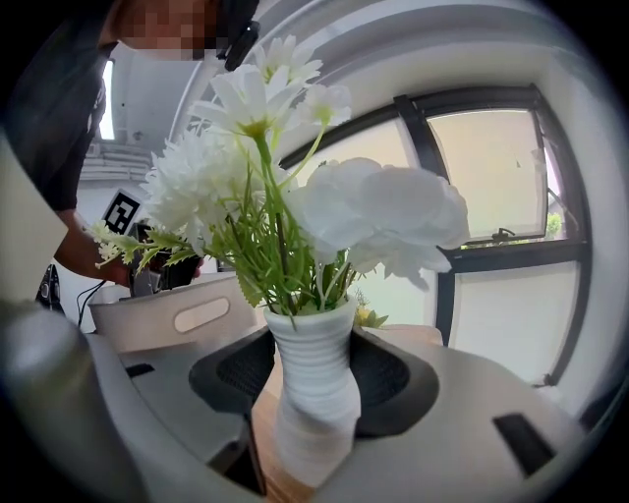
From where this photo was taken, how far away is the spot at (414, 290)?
0.676 m

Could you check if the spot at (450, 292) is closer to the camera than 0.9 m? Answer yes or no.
yes

